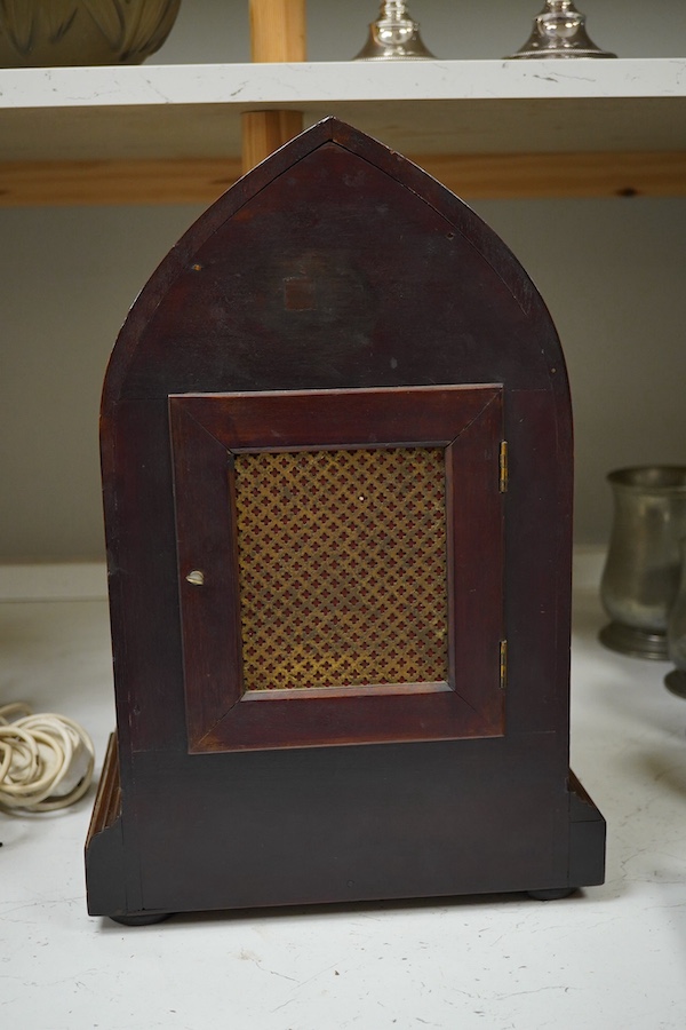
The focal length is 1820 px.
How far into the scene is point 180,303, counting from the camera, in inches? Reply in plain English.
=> In camera coordinates, point 180,303 has a depth of 37in.
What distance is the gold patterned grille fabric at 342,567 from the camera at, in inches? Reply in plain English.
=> From where the picture was taken, the gold patterned grille fabric at 342,567 is about 39in away.
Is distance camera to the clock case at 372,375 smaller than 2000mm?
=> yes
